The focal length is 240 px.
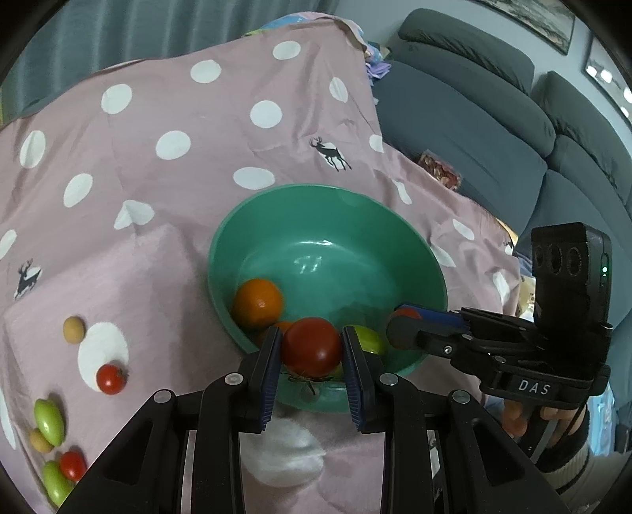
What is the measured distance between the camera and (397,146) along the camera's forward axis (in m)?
0.575

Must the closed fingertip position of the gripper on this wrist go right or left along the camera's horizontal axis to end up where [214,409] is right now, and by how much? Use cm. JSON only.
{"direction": "left", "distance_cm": 3.0}

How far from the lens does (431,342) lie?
0.122 meters

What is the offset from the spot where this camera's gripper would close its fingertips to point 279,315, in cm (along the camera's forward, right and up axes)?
(7.8, -3.0, -0.5)

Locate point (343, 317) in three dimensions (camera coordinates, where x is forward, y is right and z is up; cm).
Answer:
(24.8, 3.1, -4.9)

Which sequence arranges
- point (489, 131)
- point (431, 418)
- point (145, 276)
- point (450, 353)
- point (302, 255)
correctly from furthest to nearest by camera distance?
point (489, 131) → point (302, 255) → point (145, 276) → point (450, 353) → point (431, 418)

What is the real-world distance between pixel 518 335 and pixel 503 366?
0.082 m

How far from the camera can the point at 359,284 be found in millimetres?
277

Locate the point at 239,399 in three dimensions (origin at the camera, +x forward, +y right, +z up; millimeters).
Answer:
(71, -25, -44)

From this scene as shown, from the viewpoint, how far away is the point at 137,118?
30.2 centimetres

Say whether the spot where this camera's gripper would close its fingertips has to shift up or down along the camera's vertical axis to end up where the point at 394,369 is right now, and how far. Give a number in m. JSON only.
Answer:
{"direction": "down", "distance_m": 0.038}

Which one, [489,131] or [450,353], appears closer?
[450,353]

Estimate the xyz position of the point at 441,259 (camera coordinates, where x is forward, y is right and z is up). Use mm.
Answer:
(369, 215, 17)

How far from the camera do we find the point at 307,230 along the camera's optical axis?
27.9 centimetres

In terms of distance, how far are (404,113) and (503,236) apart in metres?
0.433

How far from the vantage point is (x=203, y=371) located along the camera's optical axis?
165 mm

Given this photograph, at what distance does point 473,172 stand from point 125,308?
2.479 ft

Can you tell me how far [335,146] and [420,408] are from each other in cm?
52.7

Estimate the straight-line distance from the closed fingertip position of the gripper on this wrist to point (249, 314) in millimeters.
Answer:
80

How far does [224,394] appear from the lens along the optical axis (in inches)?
2.69

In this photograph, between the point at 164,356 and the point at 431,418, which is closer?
the point at 431,418

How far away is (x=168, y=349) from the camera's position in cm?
17.4

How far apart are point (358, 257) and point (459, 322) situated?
6.35 inches

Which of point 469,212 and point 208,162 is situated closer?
point 208,162

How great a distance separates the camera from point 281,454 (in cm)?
13.3

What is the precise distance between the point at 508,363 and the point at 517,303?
1.390ft

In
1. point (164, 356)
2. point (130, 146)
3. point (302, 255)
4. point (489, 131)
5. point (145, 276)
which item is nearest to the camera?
point (164, 356)
